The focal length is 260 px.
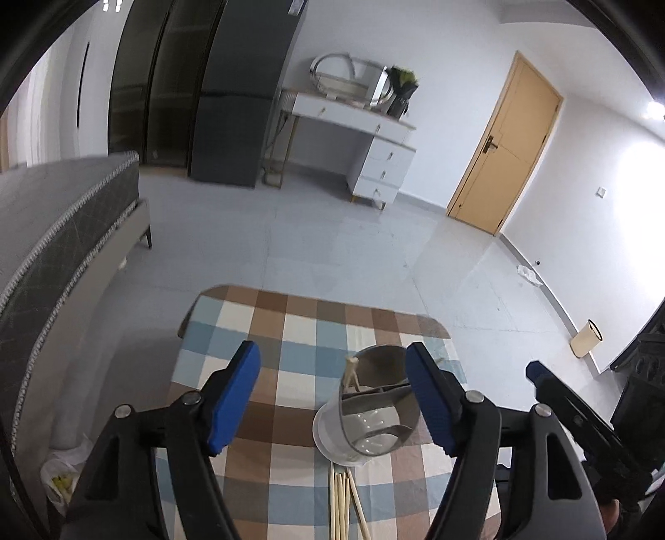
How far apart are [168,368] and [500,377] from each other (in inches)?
55.47

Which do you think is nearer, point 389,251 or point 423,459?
point 423,459

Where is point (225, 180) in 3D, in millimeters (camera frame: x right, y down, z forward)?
(-729, -709, 1551)

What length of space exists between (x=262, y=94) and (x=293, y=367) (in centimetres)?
151.6

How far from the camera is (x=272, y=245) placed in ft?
4.075

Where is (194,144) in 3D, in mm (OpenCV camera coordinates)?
(-893, -907, 1317)

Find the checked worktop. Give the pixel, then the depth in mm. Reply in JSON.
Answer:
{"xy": [258, 320], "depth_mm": 471}

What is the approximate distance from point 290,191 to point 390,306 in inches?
44.36

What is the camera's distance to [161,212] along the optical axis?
3.852 feet

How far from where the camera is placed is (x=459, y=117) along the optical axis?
1.780 m

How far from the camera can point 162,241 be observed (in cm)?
101.9

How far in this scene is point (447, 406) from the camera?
0.248ft

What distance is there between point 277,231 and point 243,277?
1.356 ft

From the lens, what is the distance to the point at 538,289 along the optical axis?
206.4 cm

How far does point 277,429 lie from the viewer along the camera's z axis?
13.13 inches

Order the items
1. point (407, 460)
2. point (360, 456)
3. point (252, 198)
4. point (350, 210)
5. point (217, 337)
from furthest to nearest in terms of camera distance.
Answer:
point (350, 210)
point (252, 198)
point (217, 337)
point (407, 460)
point (360, 456)

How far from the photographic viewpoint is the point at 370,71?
4.842 feet

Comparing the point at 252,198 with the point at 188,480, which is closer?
the point at 188,480
